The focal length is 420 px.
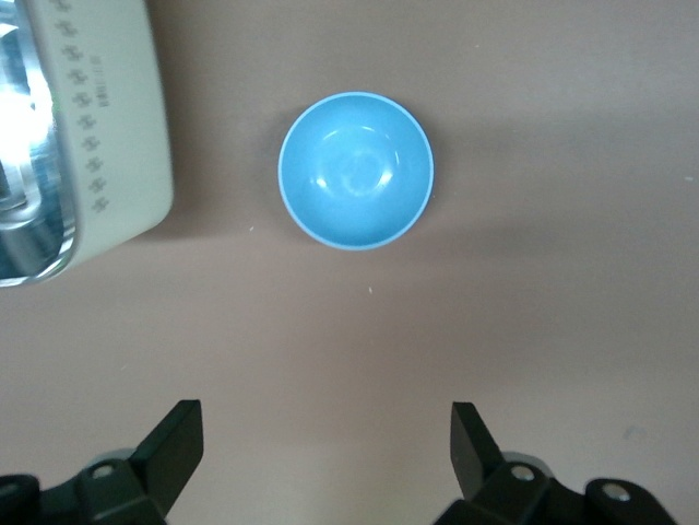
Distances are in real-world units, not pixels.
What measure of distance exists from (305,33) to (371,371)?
357mm

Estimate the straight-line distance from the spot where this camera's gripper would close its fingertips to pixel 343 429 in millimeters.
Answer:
377

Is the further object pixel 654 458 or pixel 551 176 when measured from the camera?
pixel 654 458

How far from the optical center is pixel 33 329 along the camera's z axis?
18.61 inches

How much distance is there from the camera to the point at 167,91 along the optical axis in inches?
15.70

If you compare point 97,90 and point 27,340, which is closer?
point 97,90

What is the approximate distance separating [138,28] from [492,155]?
331mm

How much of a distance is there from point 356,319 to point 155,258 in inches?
8.89

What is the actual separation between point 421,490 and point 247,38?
556mm

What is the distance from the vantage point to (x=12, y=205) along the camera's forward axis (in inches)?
9.98

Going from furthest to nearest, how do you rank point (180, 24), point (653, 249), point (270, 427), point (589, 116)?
point (270, 427) > point (653, 249) > point (589, 116) > point (180, 24)

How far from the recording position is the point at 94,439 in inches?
20.39

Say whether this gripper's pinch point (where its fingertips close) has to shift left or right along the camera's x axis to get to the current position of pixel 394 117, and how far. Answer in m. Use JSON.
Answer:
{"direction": "right", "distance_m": 0.047}

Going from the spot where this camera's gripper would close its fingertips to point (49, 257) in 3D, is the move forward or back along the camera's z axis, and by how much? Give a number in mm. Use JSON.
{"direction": "forward", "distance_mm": 100}

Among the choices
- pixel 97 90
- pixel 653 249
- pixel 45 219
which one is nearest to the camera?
pixel 45 219

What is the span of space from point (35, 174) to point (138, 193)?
86mm

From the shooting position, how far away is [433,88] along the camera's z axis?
40.2cm

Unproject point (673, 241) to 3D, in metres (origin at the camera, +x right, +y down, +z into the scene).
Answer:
(0.341, -0.028, 0.447)

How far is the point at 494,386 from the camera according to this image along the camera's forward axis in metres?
0.50

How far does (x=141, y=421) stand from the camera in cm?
51.1

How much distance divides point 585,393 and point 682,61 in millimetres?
361

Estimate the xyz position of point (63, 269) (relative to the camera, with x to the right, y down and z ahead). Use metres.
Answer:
(-0.189, 0.002, 0.274)

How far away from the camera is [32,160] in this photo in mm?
246

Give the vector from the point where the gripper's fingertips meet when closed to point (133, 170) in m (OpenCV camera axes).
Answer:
(-0.158, -0.137, 0.159)

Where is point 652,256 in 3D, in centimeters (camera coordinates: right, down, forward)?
(32.3, -1.2, 45.2)

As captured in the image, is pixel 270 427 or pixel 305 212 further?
pixel 270 427

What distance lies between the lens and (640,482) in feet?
1.79
